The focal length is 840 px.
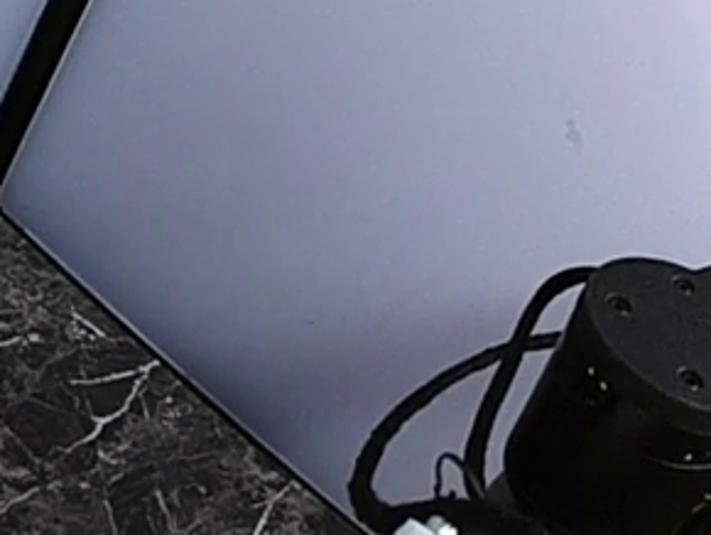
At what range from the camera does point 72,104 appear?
0.873m

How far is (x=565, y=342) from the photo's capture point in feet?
0.667

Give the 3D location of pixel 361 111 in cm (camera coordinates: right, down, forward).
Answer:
(0.7, -14.1, 76.3)

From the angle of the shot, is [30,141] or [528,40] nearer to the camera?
[528,40]

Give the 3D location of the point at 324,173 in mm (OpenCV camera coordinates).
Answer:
(-29, -88, 787)

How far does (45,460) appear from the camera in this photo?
1.975 ft

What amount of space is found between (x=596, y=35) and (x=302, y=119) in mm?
283

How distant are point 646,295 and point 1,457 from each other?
0.514 metres

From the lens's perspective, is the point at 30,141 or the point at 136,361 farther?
the point at 30,141

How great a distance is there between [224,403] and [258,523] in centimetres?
20.8

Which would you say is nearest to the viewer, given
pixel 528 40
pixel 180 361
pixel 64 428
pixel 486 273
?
pixel 64 428

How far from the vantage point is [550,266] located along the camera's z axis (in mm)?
733

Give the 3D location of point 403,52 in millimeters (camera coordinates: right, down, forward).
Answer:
(46, -189, 737)

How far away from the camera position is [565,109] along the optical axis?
70.0cm

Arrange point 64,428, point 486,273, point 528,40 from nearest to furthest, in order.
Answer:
point 64,428 → point 528,40 → point 486,273

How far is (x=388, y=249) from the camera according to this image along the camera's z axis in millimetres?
780

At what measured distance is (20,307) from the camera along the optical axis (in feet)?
2.396

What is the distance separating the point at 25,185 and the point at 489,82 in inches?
21.27

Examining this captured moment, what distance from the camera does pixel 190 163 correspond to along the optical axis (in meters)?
0.834

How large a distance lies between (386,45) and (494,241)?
19.9 centimetres

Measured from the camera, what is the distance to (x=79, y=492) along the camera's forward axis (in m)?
0.598

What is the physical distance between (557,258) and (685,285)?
1.704ft

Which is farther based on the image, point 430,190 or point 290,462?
point 290,462
